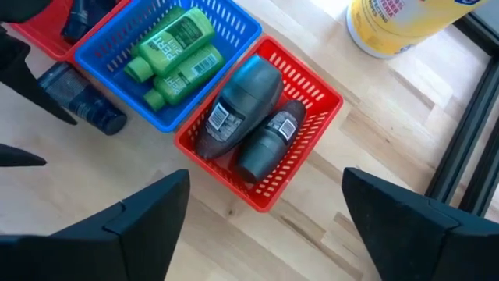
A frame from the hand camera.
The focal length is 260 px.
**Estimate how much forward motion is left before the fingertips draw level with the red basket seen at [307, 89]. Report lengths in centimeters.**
Along the tool axis, the red basket seen at [307, 89] sits beyond the tool tip by 20.0 centimeters.

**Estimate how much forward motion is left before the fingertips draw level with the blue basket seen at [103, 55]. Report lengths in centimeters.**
Along the tool axis, the blue basket seen at [103, 55] sits beyond the tool tip by 17.3 centimeters.

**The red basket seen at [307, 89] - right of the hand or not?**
Yes

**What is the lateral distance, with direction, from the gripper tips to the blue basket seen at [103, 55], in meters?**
Relative to the jaws, the side-to-side position of the blue basket seen at [103, 55] is 0.158 meters to the left.

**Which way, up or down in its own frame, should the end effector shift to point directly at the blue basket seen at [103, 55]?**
To aim directly at the blue basket seen at [103, 55], the end effector must shift, in its own frame, up.

